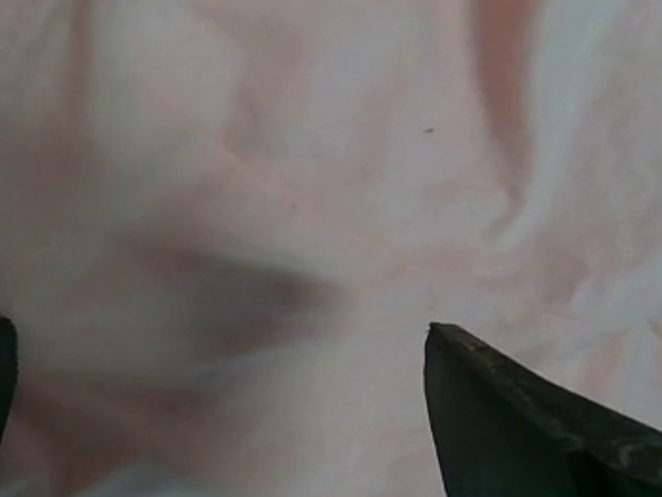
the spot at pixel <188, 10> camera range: 0.139m
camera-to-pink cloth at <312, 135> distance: 0.166m
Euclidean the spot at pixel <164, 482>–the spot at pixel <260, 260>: 0.059m
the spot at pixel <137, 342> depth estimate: 0.161m
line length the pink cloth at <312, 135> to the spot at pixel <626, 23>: 0.108m
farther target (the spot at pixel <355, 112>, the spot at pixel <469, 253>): The spot at pixel <469, 253>
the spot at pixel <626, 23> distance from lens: 0.218m
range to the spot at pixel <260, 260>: 0.167m
